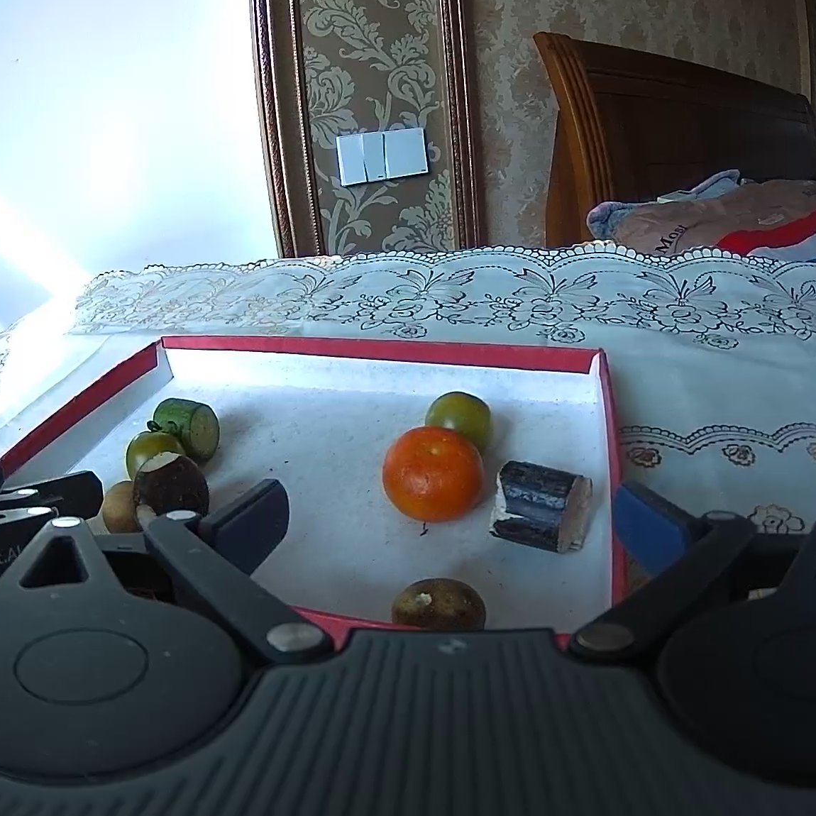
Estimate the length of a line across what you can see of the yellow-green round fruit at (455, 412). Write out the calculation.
Physical size ≈ 3.2 cm
Edge pixels: (433, 401), (491, 432)
Size in the image = sqrt((491 - 433)^2 + (432 - 401)^2) = 66 px
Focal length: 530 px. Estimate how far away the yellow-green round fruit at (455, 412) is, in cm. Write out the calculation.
Depth = focal length * physical size / size in the image = 530 * 3.2 / 66 = 25.7 cm
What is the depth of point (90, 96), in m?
0.639
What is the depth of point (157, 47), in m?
0.660
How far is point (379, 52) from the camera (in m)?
0.823
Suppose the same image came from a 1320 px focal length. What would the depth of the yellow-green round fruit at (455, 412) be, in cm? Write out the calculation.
Depth = focal length * physical size / size in the image = 1320 * 3.2 / 66 = 64.0 cm
